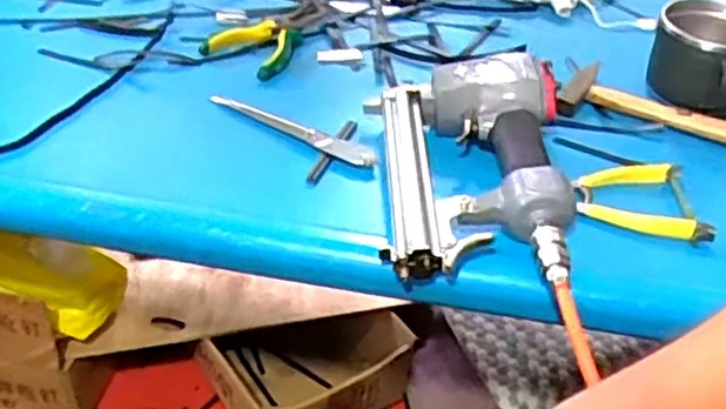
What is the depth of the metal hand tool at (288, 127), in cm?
68.3
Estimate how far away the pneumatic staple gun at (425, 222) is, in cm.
59.5
